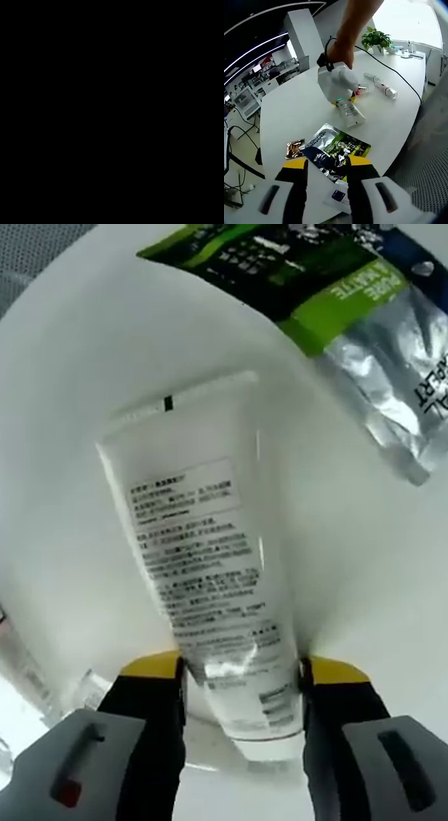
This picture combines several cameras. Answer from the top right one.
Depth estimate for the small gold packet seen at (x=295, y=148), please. I'd say 10.3 inches.
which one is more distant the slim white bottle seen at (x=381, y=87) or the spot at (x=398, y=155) I'd go with the slim white bottle seen at (x=381, y=87).
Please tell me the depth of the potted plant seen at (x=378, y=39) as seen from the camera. Somewhere near 32.3 inches.
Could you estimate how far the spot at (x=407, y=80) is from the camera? About 15.7 inches.
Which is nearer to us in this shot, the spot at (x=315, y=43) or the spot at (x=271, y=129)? That would be the spot at (x=271, y=129).
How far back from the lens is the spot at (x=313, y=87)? Approximately 22.9 inches.
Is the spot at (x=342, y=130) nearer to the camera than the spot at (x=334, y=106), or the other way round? The spot at (x=342, y=130) is nearer.
